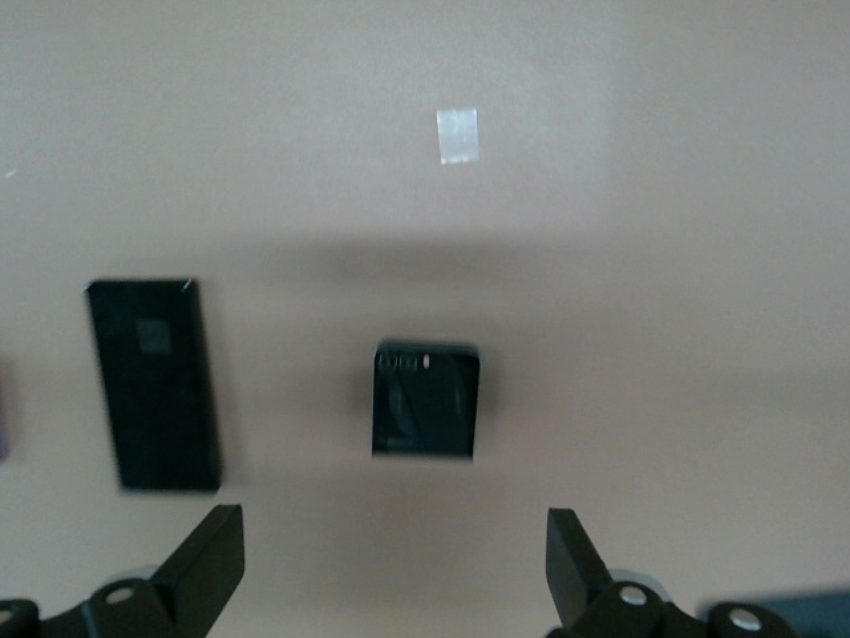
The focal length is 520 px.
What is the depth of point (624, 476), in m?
0.381
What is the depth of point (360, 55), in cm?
30.2
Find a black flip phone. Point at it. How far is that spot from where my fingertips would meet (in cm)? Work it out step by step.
Where the fingertips would meet: pixel (396, 519), depth ~ 16.4 cm
Black flip phone: pixel (146, 322), depth ~ 34.0 cm
Ahead = object depth - fingertip depth = 34.0 - 16.4 = 17.6 cm
Right of the fingertips ~ -17.7 cm
Down from the fingertips ~ -6.4 cm
Straight-line distance = sqrt(ahead**2 + right**2 + down**2) = sqrt(17.6**2 + (-17.7)**2 + (-6.4)**2) = 25.8 cm
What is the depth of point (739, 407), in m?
0.366
